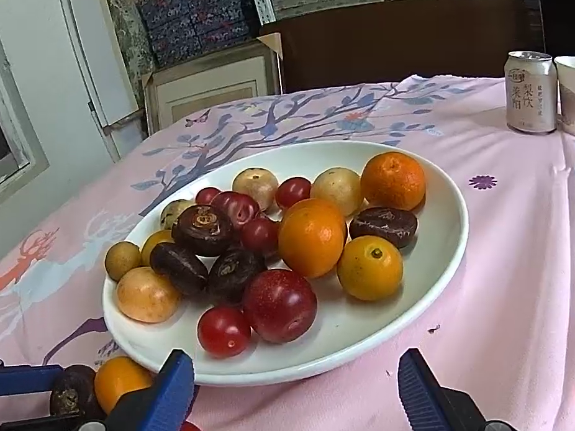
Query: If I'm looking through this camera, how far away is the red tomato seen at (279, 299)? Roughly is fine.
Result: approx. 189 mm
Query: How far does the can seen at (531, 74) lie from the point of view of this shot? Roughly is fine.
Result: approx. 322 mm
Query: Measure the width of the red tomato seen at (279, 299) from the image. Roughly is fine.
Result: approx. 36 mm
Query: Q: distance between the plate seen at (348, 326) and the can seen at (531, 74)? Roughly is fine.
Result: approx. 346 mm
